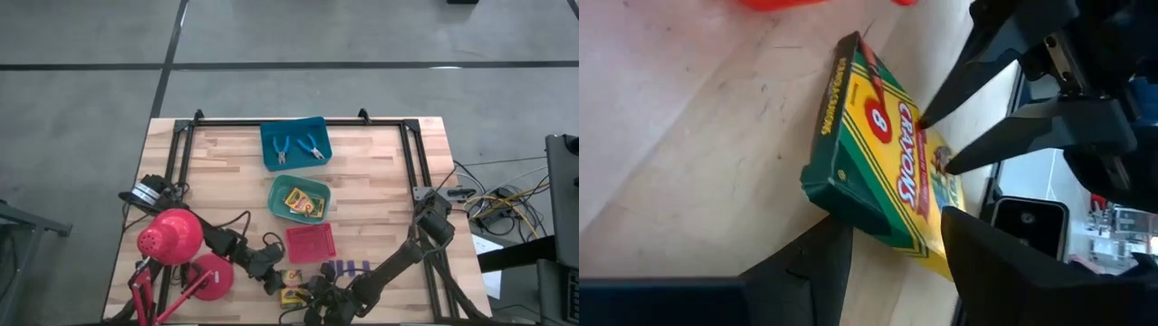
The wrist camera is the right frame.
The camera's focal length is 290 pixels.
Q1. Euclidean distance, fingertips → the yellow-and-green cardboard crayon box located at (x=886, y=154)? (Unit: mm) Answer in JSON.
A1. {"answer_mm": 23}

